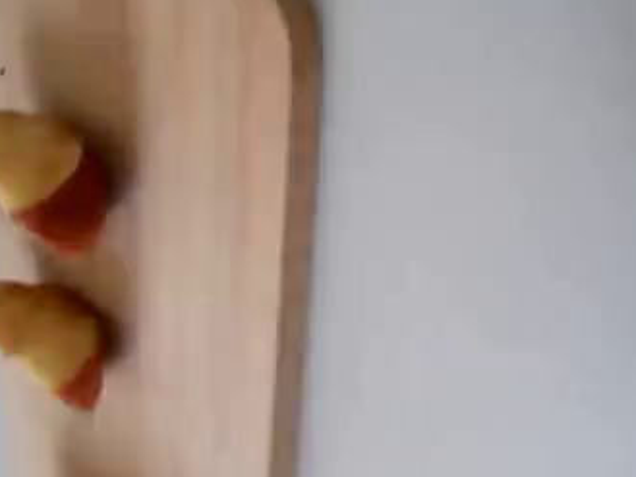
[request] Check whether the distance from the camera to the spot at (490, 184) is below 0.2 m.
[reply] yes
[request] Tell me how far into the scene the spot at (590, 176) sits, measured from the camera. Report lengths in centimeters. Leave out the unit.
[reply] 8.9
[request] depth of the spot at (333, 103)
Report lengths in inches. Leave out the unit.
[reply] 4.6
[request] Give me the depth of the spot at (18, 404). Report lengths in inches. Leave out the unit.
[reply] 9.2
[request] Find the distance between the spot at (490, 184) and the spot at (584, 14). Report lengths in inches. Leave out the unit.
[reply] 1.1
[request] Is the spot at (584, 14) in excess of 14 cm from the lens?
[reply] no
